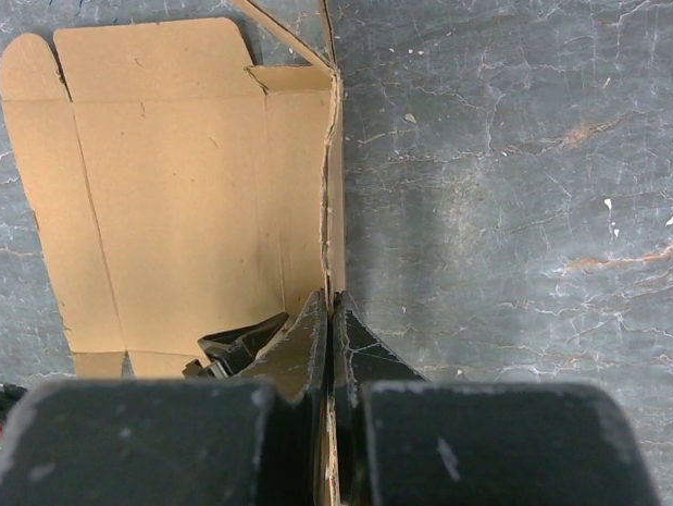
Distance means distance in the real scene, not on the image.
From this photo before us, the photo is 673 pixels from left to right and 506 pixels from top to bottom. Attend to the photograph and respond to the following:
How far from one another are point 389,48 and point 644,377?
341mm

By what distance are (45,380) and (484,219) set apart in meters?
0.519

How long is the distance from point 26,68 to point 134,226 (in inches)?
6.32

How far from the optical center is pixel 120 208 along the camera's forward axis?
39.5 centimetres

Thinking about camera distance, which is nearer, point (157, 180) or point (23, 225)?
point (157, 180)

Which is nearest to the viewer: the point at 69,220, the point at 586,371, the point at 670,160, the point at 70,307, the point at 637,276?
the point at 670,160

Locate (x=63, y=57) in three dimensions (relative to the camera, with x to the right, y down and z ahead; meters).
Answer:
(-0.231, -0.166, 0.356)

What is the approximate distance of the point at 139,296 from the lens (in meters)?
0.425

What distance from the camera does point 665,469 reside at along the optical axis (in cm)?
38.1

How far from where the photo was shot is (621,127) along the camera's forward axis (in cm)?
29.8

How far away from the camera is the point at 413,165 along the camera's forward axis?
0.334 metres

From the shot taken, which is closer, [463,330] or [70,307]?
[463,330]

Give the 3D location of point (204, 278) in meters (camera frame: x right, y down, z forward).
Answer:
(-0.125, 0.024, 0.404)

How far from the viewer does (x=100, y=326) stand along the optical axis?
448mm

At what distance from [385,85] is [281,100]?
0.270 ft

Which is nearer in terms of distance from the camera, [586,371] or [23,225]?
[586,371]

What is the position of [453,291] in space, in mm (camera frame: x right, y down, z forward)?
(100, 33, 362)

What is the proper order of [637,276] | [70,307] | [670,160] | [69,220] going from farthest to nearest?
[70,307] > [69,220] > [637,276] > [670,160]

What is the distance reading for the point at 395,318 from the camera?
0.382 meters

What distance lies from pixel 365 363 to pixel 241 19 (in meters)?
0.320

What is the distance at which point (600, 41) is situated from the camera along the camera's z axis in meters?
0.284

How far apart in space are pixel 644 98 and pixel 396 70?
172 mm

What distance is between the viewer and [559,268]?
339mm
